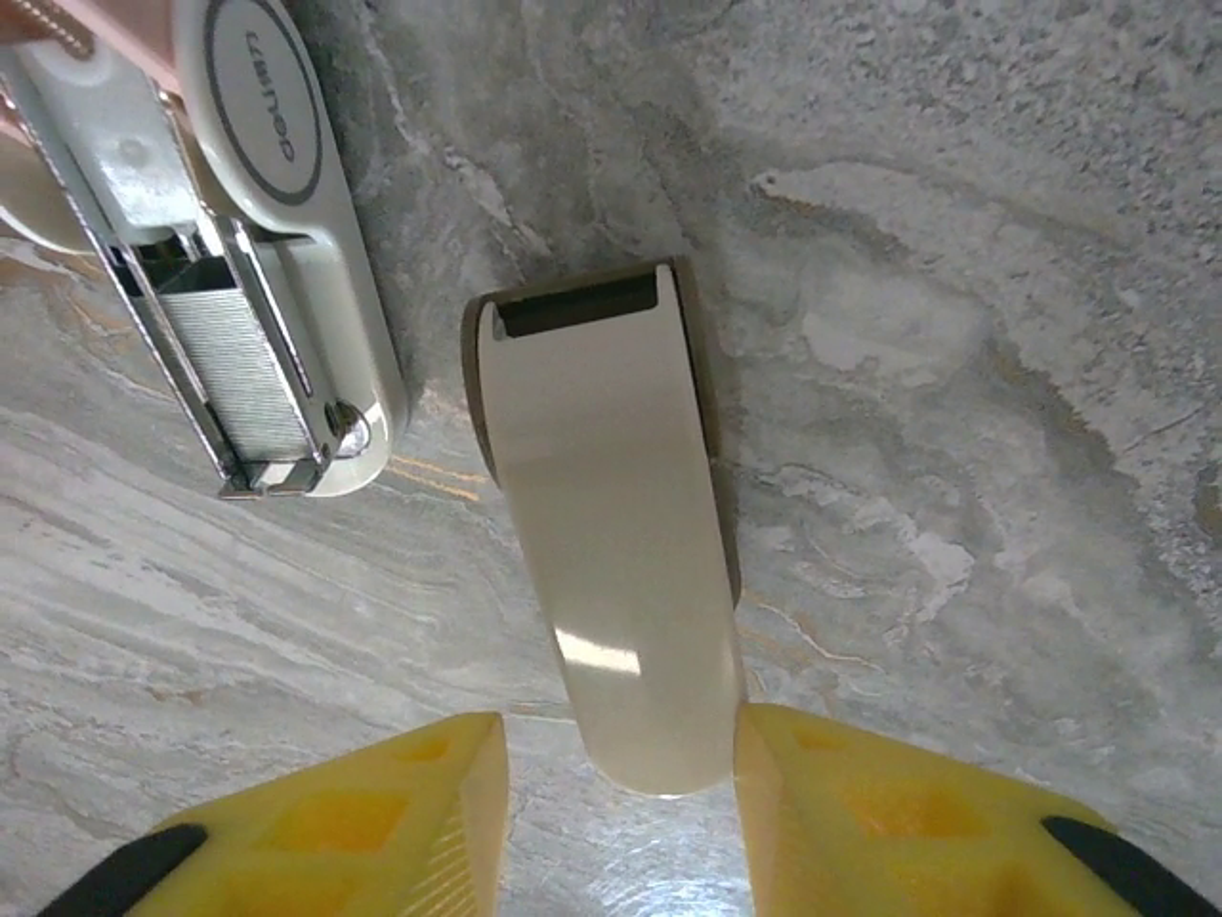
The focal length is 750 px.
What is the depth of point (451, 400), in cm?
11.1
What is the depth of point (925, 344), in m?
0.102
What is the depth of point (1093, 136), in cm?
8.7
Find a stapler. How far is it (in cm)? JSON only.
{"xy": [587, 381], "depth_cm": 7.7}
